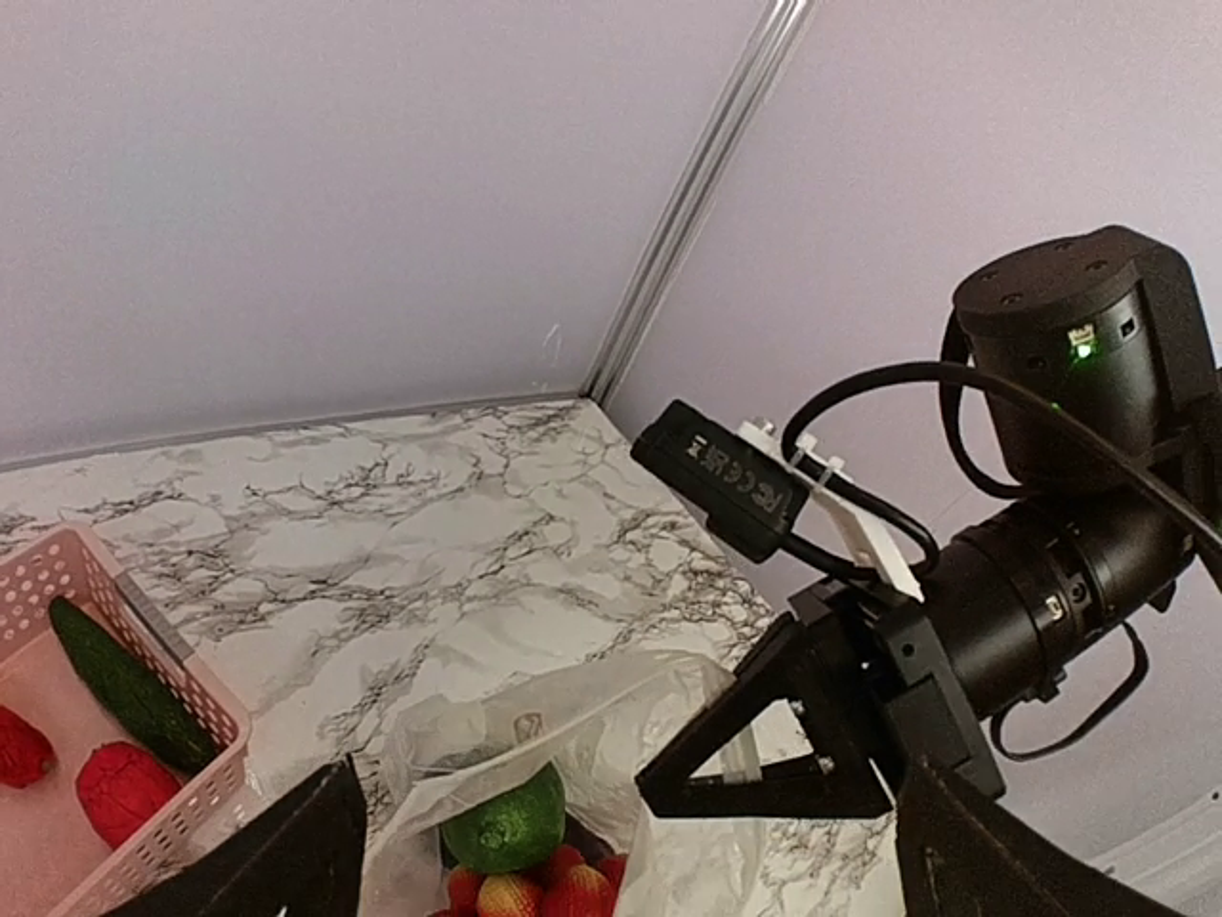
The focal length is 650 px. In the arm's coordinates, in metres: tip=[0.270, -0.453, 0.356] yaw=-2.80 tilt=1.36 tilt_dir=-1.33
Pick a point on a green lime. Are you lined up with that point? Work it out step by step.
Green lime: pixel (506, 824)
Spot straight below the gripper: below the picture
Error right in the picture ≈ 0.027 m
Error up in the picture ≈ 0.068 m
Picture right, in the arm's axes = (cos(yaw), sin(yaw)) = (cos(-2.80), sin(-2.80)) = (-0.942, -0.335)
Picture up, in the arm's axes = (-sin(yaw), cos(yaw)) = (0.335, -0.942)
Move = error right × picture right + error up × picture up = 0.027 × (-0.942, -0.335) + 0.068 × (0.335, -0.942) = (-0.003, -0.073) m
Goal = tip + move = (0.270, -0.453) + (-0.003, -0.073) = (0.267, -0.526) m
Length of the move = √((-0.003)² + (-0.073)²) = 0.073 m
Lined up (within 0.02 m)? 0.073 ≥ 0.02, so no
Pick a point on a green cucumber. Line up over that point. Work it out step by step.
Green cucumber: pixel (125, 677)
Spot straight below the gripper: below the picture
Error right in the picture ≈ -0.212 m
Error up in the picture ≈ 0.126 m
Picture right, in the arm's axes = (cos(yaw), sin(yaw)) = (cos(-2.80), sin(-2.80)) = (-0.942, -0.335)
Picture up, in the arm's axes = (-sin(yaw), cos(yaw)) = (0.335, -0.942)
Move = error right × picture right + error up × picture up = -0.212 × (-0.942, -0.335) + 0.126 × (0.335, -0.942) = (0.242, -0.048) m
Goal = tip + move = (0.270, -0.453) + (0.242, -0.048) = (0.512, -0.501) m
Length of the move = √(0.242² + (-0.048)²) = 0.247 m
Lined up to begin with (within 0.02 m)? 0.247 ≥ 0.02, so no
